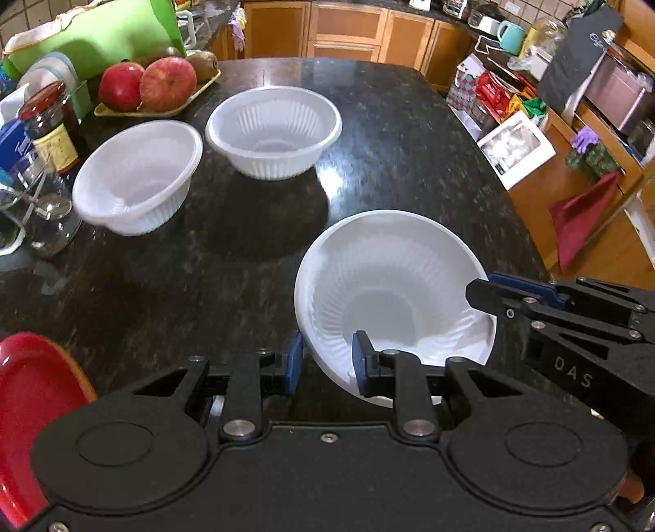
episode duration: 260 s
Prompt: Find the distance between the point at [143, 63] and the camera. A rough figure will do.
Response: 0.35 metres

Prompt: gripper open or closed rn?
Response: The gripper is open, with its two jaws apart.

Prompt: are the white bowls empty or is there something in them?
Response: all empty

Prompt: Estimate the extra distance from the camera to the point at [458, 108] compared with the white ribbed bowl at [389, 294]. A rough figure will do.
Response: 1.85 metres

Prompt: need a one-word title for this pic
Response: Bowls

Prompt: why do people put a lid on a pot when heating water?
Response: It keeps heat and steam in, so the water boils faster.

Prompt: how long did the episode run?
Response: 260 seconds

